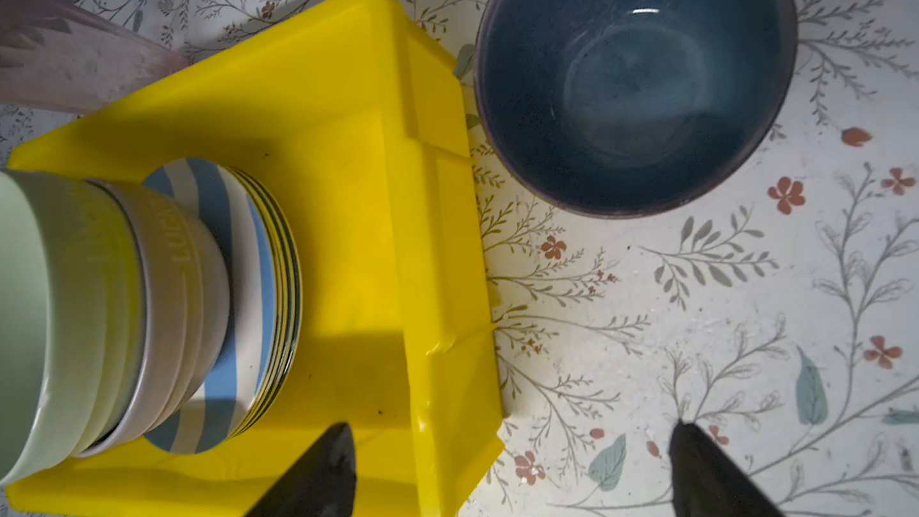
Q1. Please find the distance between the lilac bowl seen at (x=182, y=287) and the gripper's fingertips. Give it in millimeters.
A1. 250 millimeters

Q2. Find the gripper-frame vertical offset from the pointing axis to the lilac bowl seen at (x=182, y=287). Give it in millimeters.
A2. down 68 millimeters

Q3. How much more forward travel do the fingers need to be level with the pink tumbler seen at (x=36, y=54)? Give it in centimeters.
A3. 24.6 centimeters

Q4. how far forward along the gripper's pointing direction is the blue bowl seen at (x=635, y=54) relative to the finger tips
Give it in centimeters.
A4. 20.0 centimeters

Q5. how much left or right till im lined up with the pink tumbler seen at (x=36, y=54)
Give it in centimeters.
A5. left 32.3 centimeters

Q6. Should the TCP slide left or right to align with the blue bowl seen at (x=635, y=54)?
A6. right

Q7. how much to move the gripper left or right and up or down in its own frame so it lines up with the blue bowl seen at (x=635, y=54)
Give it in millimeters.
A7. right 73 millimeters and up 46 millimeters

